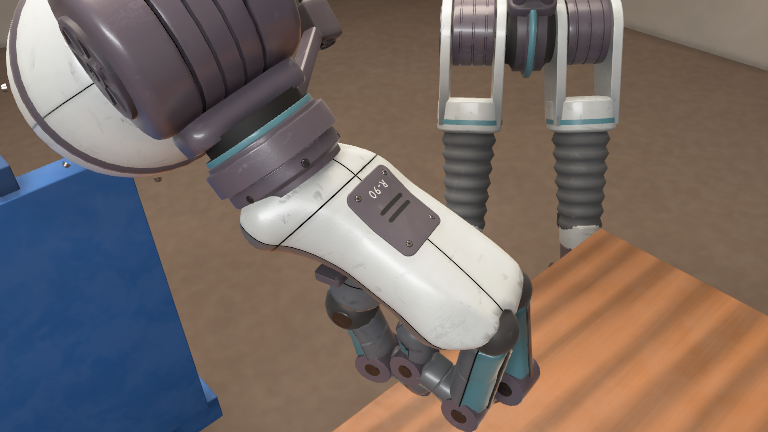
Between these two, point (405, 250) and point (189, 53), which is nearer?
point (189, 53)

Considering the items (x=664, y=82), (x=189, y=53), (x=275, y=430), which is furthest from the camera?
(x=664, y=82)

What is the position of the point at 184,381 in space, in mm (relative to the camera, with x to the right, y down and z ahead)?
(-286, 237, 975)

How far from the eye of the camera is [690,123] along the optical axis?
8.170 ft

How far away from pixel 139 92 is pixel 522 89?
8.567 ft

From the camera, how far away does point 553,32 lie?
1036mm

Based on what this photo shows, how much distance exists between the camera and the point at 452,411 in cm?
35.5

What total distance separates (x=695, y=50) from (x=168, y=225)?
2.314 m

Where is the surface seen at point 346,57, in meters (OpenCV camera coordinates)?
(-0.169, -0.712, 3.063)

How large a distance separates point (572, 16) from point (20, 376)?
0.891 metres

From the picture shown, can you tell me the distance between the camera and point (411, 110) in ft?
8.720

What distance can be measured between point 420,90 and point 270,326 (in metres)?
1.355

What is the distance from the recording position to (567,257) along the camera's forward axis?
0.852 m

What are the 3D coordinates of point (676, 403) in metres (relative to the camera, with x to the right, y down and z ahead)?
(0.290, 0.186, 0.676)

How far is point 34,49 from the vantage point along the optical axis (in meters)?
0.364

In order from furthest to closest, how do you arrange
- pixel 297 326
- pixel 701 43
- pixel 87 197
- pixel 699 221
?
pixel 701 43
pixel 699 221
pixel 297 326
pixel 87 197

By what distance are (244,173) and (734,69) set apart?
2.988m

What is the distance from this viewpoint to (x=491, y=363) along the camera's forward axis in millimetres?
322

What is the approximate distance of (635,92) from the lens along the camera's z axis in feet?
8.829

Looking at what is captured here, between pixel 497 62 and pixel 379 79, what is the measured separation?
187.1 centimetres

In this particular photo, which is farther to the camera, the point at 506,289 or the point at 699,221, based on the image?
the point at 699,221

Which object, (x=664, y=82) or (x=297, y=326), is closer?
(x=297, y=326)

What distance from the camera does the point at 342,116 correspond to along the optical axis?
8.677 ft
